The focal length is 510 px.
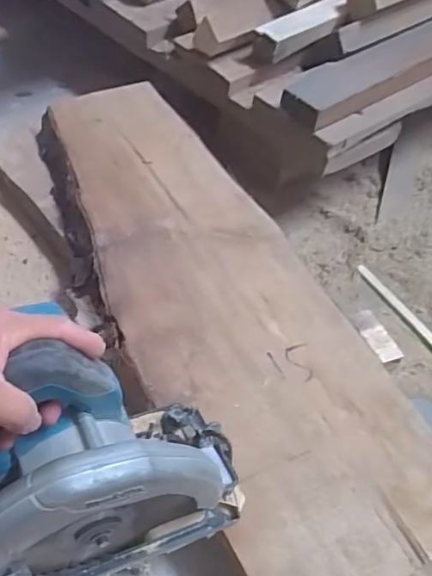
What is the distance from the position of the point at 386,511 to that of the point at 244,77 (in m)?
0.607

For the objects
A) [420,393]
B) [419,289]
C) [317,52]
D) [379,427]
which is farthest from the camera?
[317,52]

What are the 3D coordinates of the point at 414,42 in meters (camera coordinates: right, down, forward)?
(0.245, -0.300, 0.809)

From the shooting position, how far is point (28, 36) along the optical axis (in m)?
1.133

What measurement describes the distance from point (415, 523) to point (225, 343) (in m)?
0.247

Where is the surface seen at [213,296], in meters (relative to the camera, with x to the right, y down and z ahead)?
(-0.005, 0.014, 0.598)

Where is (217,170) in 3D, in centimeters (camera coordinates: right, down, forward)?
(-0.5, -14.6, 74.4)

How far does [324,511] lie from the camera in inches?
17.72

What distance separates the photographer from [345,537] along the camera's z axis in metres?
0.435

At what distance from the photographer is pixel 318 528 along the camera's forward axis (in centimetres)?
43.9

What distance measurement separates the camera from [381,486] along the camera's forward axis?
473 millimetres

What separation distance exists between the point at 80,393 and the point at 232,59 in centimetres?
64.4

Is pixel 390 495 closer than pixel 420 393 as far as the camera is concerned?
Yes

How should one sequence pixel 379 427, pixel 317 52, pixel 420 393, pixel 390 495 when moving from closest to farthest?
1. pixel 390 495
2. pixel 379 427
3. pixel 420 393
4. pixel 317 52

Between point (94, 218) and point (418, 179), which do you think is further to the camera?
point (418, 179)

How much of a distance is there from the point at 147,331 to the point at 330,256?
13.09 inches

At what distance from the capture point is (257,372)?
54.1cm

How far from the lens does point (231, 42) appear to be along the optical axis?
840mm

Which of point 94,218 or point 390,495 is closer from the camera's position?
point 390,495

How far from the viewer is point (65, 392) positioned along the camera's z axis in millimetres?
332

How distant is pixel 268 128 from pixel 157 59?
24.1 cm

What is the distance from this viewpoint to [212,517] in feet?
1.408

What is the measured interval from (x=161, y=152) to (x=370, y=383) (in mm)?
430
